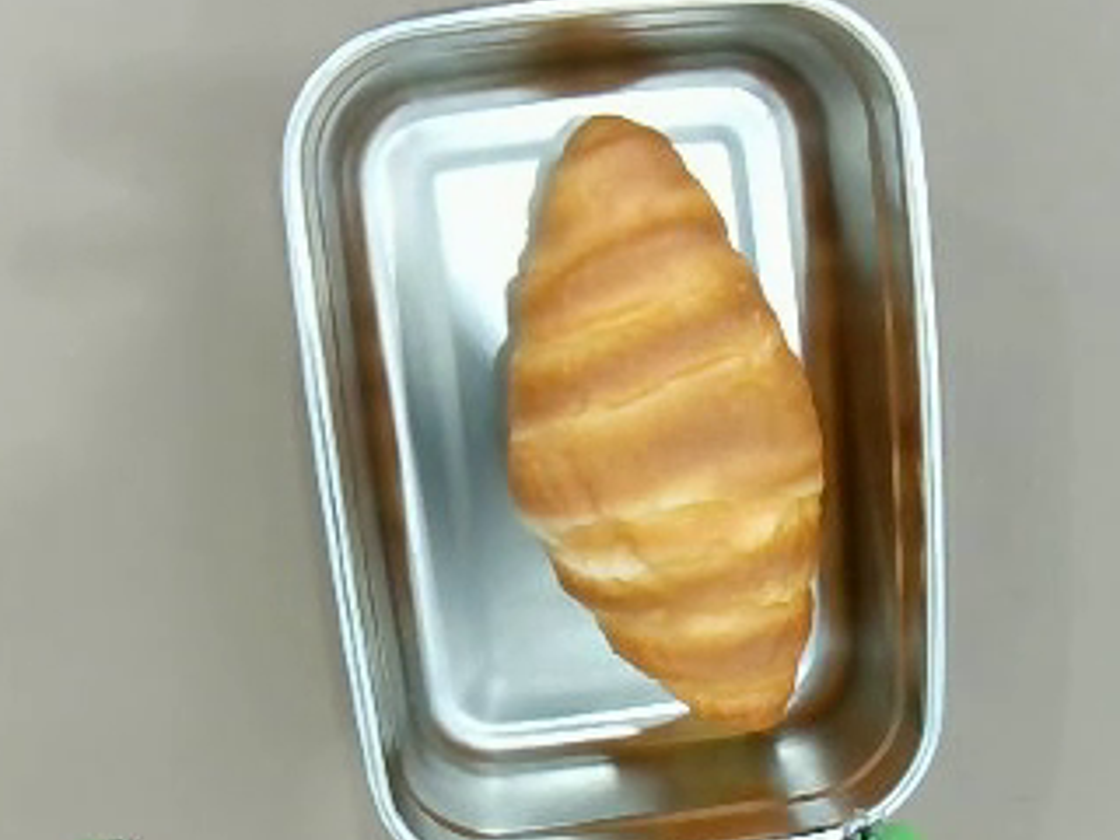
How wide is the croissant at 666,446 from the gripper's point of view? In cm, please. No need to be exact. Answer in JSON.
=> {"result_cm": 7}
